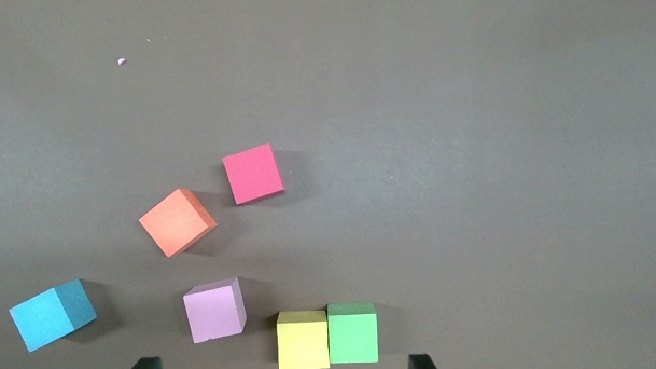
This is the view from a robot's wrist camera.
- Taking leftward in the camera view as positive, is the sideways position of the green cube @ [352, 320] minus that of the gripper negative or positive?
[1] negative [2] positive
- 1
- Which direction, left or right from the camera's perspective, does the green cube @ [352, 320] travel if someone pushes it directly toward the orange block @ [178, 222]?
[1] right [2] left
- 2
